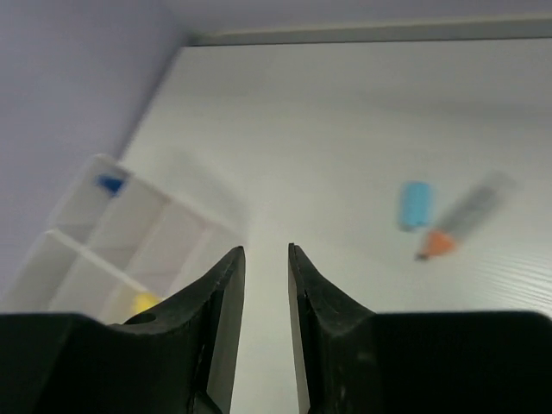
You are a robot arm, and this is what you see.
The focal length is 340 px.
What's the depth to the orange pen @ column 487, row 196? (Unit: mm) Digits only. 297
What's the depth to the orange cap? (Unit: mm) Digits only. 298
